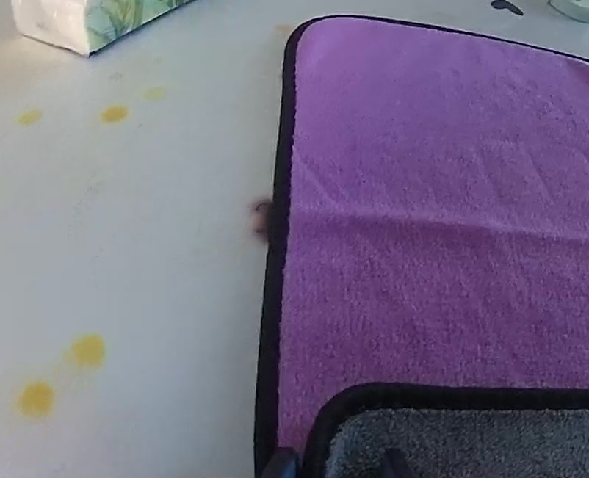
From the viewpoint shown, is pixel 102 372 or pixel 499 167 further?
pixel 499 167

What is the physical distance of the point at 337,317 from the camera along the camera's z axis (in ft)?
0.65

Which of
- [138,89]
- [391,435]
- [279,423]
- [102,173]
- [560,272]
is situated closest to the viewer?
[391,435]

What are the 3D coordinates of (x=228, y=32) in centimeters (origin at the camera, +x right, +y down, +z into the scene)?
(-4.3, -13.2, 33.0)

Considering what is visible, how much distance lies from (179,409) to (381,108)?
0.600 ft

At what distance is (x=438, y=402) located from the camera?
0.16 meters

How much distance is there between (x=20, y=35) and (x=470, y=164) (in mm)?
304

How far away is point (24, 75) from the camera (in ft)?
0.98

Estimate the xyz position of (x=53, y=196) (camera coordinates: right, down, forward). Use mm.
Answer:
(-110, -23, 234)

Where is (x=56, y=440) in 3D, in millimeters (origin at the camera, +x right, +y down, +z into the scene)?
(-82, 65, 164)

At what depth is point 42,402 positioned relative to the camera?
172 mm

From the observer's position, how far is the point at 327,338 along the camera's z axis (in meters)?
0.19

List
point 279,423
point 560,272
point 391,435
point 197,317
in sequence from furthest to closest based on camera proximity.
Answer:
point 560,272 → point 197,317 → point 279,423 → point 391,435

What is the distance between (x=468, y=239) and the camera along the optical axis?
225 millimetres

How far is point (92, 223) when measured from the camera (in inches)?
8.82

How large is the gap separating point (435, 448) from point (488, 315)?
0.07 metres

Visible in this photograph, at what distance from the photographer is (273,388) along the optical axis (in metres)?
0.18

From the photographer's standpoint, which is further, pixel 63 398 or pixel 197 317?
pixel 197 317

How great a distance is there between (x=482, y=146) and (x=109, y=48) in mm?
226

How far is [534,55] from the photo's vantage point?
339 millimetres

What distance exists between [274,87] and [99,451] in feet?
0.67

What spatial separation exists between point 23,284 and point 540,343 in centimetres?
20.7

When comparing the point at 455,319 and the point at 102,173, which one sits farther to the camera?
the point at 102,173
